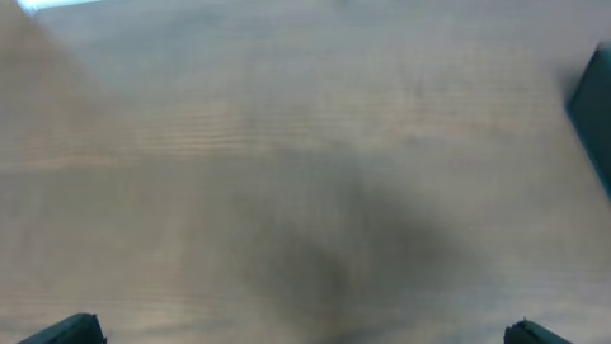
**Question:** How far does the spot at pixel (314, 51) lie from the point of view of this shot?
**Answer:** 0.530 m or so.

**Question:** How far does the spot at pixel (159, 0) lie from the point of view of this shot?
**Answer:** 0.659 m or so.

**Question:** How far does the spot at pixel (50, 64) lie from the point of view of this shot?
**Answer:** 0.617 m or so.

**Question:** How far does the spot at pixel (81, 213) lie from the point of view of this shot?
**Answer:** 0.448 m or so.

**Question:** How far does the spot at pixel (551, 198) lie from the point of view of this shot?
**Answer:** 0.367 m or so.

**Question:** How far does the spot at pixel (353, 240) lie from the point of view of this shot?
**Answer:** 0.376 m or so.

